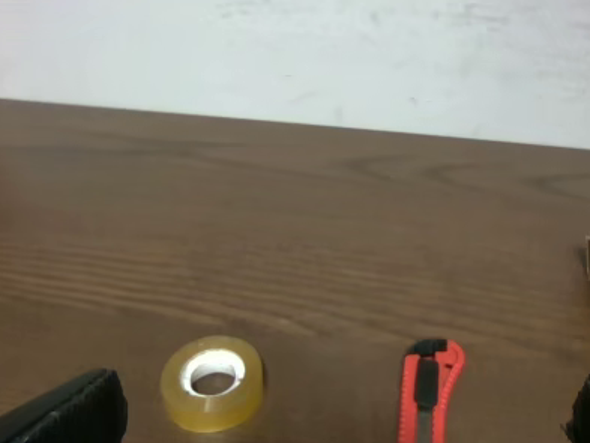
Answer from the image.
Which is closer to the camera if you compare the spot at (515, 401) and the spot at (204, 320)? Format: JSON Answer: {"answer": "spot at (515, 401)"}
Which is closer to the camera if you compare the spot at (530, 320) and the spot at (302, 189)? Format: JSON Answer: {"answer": "spot at (530, 320)"}
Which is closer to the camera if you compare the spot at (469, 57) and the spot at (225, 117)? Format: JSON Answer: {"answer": "spot at (469, 57)"}
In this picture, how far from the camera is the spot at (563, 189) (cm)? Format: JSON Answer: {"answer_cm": 48.3}
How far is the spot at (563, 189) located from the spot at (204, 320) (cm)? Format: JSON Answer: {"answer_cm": 38.3}
